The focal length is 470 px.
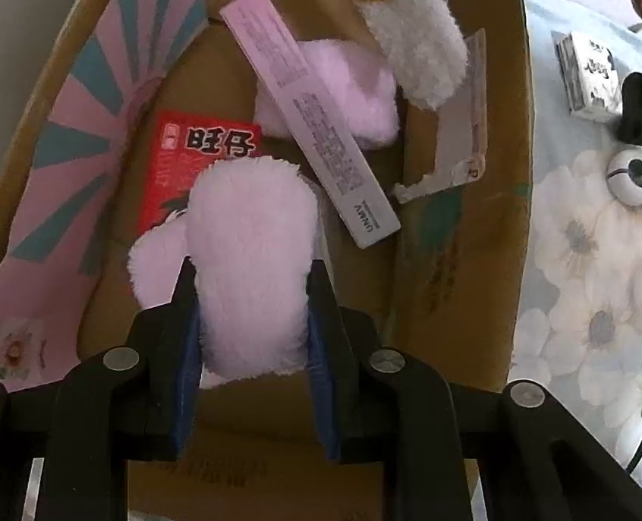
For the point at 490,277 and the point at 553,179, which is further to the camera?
the point at 553,179

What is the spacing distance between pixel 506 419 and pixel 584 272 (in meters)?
0.247

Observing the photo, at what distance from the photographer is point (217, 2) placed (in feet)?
0.788

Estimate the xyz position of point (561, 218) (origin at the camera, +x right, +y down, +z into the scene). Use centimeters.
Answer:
(15.9, -2.1, 27.7)

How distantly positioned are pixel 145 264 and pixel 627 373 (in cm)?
31.4

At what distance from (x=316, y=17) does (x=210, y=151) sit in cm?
11.0

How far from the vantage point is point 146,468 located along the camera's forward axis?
157 millimetres

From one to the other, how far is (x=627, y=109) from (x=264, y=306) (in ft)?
1.096

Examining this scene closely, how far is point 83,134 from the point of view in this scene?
0.163 metres

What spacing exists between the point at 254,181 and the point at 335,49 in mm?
143

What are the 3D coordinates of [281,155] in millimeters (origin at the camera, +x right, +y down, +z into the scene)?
(-20, -54, 238)

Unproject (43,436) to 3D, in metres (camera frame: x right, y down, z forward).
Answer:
(-0.046, 0.033, 0.067)

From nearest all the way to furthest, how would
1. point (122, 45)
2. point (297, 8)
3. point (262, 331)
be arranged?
point (262, 331)
point (122, 45)
point (297, 8)

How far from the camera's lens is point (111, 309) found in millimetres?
214

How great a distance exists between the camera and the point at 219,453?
18.9 centimetres

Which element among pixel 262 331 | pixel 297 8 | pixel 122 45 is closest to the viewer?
pixel 262 331

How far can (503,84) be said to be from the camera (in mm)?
176

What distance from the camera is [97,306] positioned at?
213mm

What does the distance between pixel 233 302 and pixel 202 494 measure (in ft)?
0.286

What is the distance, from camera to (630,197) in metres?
0.290

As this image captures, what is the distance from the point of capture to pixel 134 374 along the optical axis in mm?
76

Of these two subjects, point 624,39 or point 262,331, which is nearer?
point 262,331

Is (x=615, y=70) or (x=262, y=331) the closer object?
(x=262, y=331)
